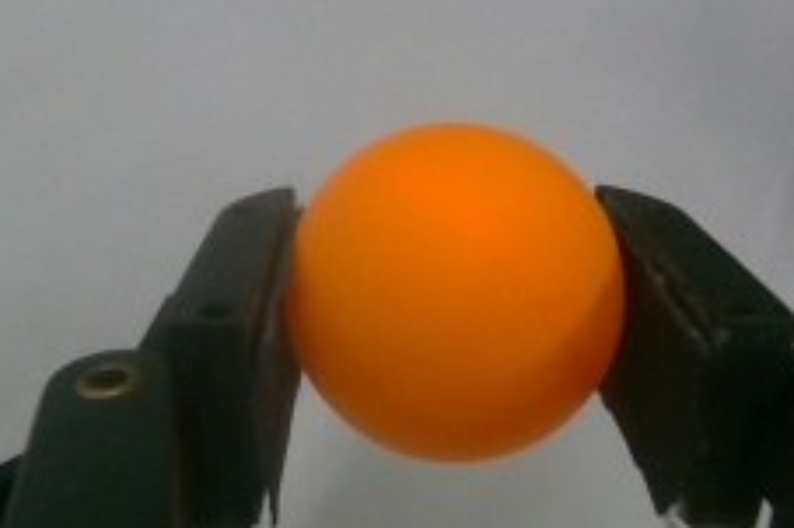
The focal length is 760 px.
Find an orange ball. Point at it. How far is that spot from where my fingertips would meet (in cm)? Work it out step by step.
Where the fingertips would meet: at (436, 253), depth ≈ 11.4 cm
Orange ball: at (456, 284), depth ≈ 6.7 cm
Ahead = object depth - fingertip depth = 6.7 - 11.4 = -4.7 cm
Right of the fingertips ≈ -0.2 cm
Down from the fingertips ≈ 0.0 cm
Distance = √(ahead² + right² + down²) = √((-4.7)² + (-0.2)² + 0.0²) = 4.7 cm
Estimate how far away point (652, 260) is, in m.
0.075
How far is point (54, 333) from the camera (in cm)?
17.1
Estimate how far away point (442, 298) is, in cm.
6.7
